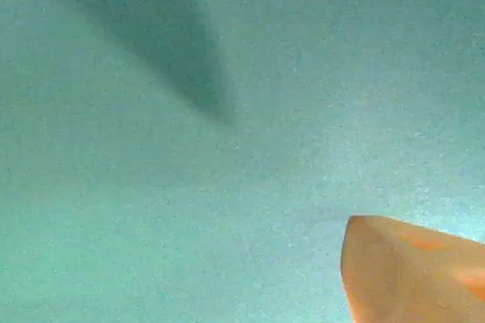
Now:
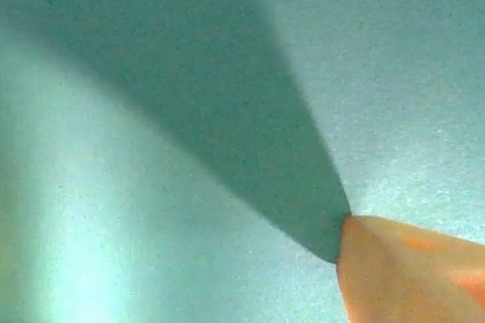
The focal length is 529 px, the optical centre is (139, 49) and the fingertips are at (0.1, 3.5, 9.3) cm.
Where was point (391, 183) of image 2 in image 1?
[375, 181]
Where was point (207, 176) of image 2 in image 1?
[207, 172]
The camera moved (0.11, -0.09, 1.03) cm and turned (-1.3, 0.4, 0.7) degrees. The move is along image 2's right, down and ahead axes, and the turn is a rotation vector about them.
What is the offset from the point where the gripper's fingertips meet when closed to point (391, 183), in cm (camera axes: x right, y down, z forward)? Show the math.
In image 1: (375, 181)
Lens distortion: small
With the camera's turn undone = (375, 181) rotated by (1.3, -0.4, -0.7) degrees = (371, 165)
Disparity in x = 371 - 391 = -20 px
Pixels from centre = 371 - 139 = 232 px
Depth = (focal length · move right - pixels from centre · move ahead) / disparity = (529 · 0.11 - 232 · 1.03) / (-20) = (58.19 - 238.96) / (-20) = -180.77 / (-20) = 9.0 cm
Right of the camera = (x - centre x) · depth / focal length = (391 - 139) · 9.0 / 529 = 4.3 cm
Down from the camera = (y - centre y) · depth / focal length = (183 - 49) · 9.0 / 529 = 2.3 cm
From the fingertips = (right, down, depth) - fingertips = (4.3, 2.3, 9.0) - (0.1, 3.5, 9.3) = (4.2, -1.2, -0.3) cm
Between the fingers? maybe
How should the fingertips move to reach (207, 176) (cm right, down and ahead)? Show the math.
In image 1: (207, 172)
Lens distortion: small
With the camera's turn undone = (207, 172) rotated by (1.3, -0.4, -0.7) degrees = (204, 159)
Disparity in y = 159 - 176 = -17 px
Pixels from centre = 159 - 49 = 110 px
Depth = (focal length · move down - pixels from centre · move ahead) / disparity = (529 · (-0.09) - 110 · 1.03) / (-17) = (-47.61 - 113.3) / (-17) = -160.91 / (-17) = 9.5 cm
Right of the camera = (x - centre x) · depth / focal length = (207 - 139) · 9.5 / 529 = 1.2 cm
Down from the camera = (y - centre y) · depth / focal length = (176 - 49) · 9.5 / 529 = 2.3 cm
From the fingertips = (right, down, depth) - fingertips = (1.2, 2.3, 9.5) - (0.1, 3.5, 9.3) = (1.1, -1.2, 0.2) cm
Between the fingers? maybe
